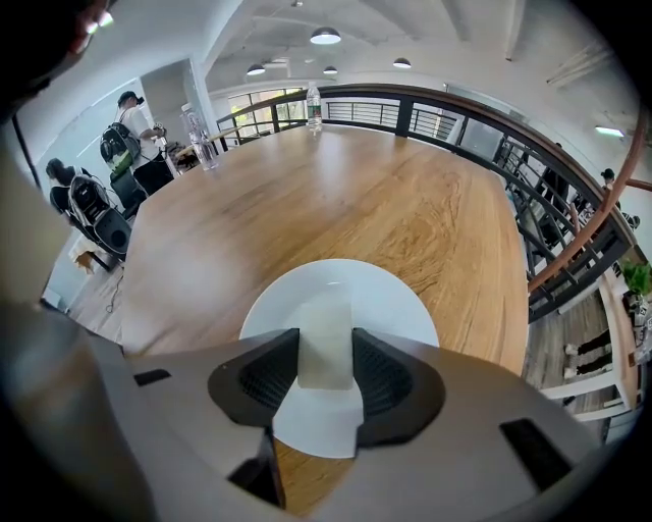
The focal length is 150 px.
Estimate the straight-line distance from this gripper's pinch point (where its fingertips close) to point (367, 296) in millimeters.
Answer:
49

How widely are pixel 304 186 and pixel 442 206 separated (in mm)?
240

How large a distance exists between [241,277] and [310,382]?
0.119 metres

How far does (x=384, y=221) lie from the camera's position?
0.634 ft

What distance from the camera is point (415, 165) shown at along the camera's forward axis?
0.314m

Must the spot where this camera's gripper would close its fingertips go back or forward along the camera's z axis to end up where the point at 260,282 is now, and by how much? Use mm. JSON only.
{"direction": "forward", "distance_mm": 40}

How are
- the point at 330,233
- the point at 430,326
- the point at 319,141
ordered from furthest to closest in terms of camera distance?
the point at 319,141 → the point at 330,233 → the point at 430,326

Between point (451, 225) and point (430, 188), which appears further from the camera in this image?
point (430, 188)

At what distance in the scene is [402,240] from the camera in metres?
0.173

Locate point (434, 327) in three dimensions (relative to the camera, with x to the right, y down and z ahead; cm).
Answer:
(8.6, 5.7, 10.3)

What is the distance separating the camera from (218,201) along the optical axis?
255 mm

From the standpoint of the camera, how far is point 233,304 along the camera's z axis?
13.3 centimetres

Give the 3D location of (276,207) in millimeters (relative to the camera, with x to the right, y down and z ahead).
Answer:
(-78, -76, 223)

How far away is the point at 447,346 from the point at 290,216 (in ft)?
0.750

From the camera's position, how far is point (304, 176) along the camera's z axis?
28.3cm

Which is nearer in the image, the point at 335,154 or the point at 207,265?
the point at 207,265

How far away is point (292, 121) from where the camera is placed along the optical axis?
3.490 ft

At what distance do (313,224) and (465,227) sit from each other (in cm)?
22.3

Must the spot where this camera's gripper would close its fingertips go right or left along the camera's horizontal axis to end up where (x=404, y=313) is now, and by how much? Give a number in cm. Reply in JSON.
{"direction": "right", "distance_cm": 7.0}

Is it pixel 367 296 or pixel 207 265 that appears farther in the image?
pixel 207 265

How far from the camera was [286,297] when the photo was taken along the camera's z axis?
12.6 cm

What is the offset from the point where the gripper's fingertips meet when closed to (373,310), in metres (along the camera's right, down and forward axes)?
(0.045, -0.009, 0.014)

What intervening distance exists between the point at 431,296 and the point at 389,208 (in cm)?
13.5

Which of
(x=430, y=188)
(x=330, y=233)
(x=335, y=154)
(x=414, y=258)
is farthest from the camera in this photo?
(x=335, y=154)

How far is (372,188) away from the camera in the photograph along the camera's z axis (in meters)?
0.245

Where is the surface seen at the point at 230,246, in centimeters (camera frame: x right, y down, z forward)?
(-12.5, -1.4, 18.0)

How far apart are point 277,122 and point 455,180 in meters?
1.610
